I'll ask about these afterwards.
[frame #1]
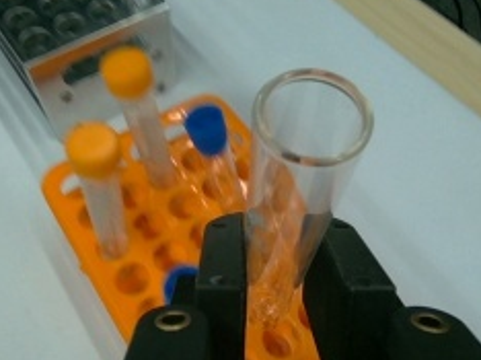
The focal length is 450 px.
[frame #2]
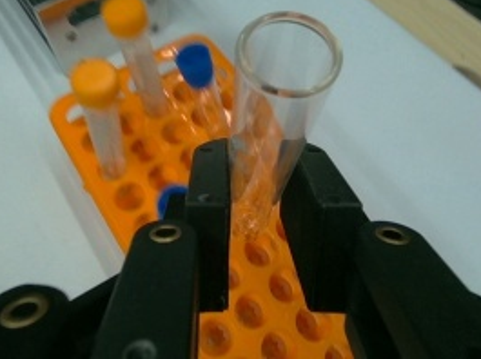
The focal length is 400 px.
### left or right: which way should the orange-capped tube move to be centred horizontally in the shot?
right

